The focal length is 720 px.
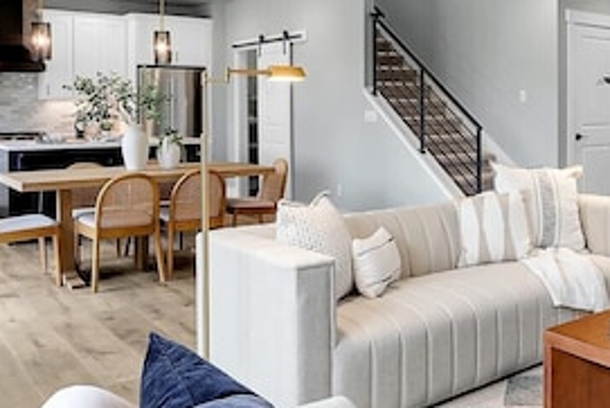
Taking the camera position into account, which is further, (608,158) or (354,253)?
(608,158)

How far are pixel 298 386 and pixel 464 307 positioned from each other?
2.58 feet

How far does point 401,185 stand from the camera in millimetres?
6984

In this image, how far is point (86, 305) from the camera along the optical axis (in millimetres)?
4898

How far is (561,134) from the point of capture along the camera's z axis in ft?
21.8

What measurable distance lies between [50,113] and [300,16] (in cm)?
347

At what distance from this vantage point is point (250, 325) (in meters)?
2.98

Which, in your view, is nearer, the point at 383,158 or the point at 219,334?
the point at 219,334

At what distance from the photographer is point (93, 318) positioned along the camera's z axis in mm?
4592

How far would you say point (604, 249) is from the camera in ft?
12.0

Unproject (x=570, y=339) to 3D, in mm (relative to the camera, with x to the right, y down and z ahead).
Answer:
(904, 458, 2403)

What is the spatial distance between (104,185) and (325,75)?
3256 millimetres

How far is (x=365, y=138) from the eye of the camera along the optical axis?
731cm

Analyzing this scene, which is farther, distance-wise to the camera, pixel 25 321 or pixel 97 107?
pixel 97 107

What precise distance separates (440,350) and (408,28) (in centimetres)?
611

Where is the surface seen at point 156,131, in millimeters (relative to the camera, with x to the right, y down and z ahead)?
(-1924, -991, 9969)

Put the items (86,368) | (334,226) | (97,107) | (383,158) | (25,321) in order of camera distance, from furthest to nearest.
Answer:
(97,107), (383,158), (25,321), (86,368), (334,226)

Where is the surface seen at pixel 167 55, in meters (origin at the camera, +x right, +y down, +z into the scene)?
(-1.33, -1.49, 7.33)

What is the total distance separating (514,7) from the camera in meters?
6.97

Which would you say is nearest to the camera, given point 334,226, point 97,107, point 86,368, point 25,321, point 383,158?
point 334,226

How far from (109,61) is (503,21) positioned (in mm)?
5040

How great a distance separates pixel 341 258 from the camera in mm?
3062

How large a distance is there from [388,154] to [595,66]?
2303 mm
